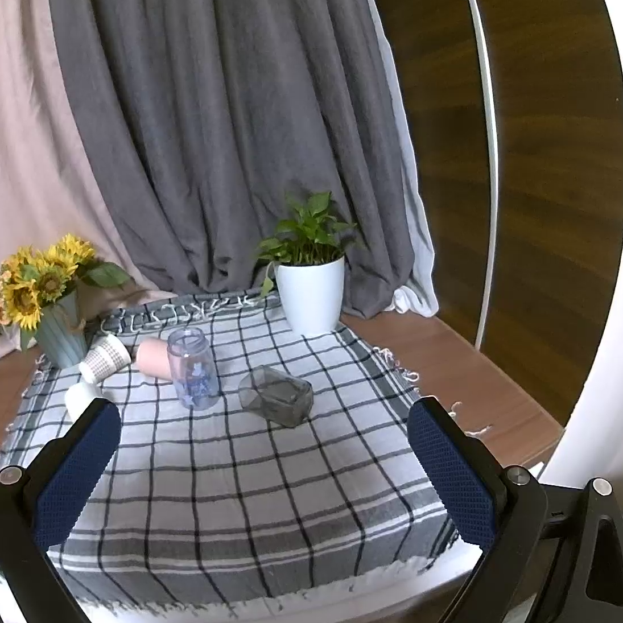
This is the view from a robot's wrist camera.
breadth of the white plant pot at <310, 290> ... 12.0 centimeters.
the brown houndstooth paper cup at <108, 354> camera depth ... 62.8 centimeters.
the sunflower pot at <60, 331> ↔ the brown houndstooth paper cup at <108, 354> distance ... 13.3 centimeters.
